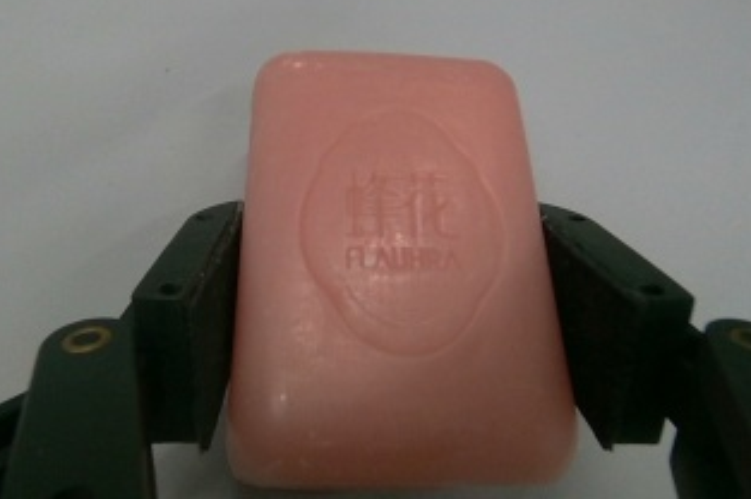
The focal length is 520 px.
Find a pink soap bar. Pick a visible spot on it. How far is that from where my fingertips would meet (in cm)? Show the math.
Where the fingertips would meet: pixel (373, 246), depth ≈ 11.4 cm
Pink soap bar: pixel (401, 377), depth ≈ 7.2 cm
Forward = object depth - fingertip depth = 7.2 - 11.4 = -4.2 cm
Right of the fingertips ≈ 0.0 cm
Down from the fingertips ≈ 1.5 cm
Total distance = √(forward² + right² + down²) = √((-4.2)² + 0.0² + 1.5²) = 4.5 cm
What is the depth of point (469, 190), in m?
0.082
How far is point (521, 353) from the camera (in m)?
0.075
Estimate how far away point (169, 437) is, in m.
0.071
